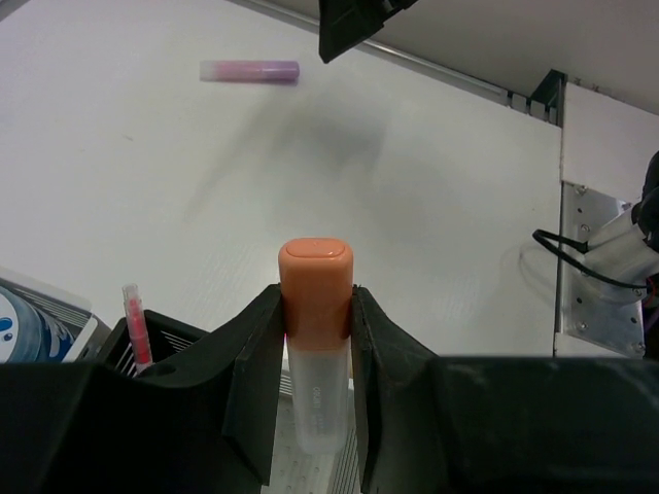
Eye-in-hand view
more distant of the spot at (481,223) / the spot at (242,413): The spot at (481,223)
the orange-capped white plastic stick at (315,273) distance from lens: 13 cm
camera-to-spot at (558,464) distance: 3 cm
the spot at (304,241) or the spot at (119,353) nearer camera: The spot at (304,241)
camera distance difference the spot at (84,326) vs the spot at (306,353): 9 cm
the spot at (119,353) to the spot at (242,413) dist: 20 cm
